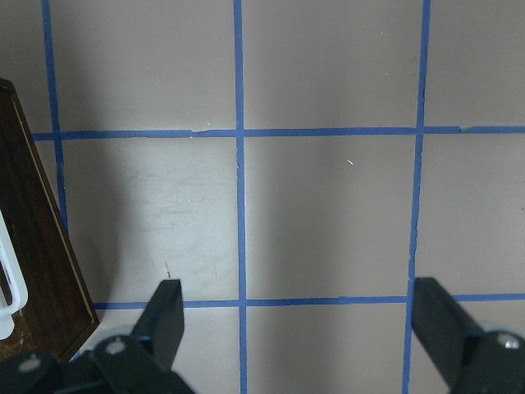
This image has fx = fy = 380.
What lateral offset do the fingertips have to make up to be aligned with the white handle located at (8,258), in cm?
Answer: Best guess: 25.3 cm to the left.
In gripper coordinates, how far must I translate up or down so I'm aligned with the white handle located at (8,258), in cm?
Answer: Move the gripper 5.7 cm down.
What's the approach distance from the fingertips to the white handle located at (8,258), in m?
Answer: 0.176 m ahead.
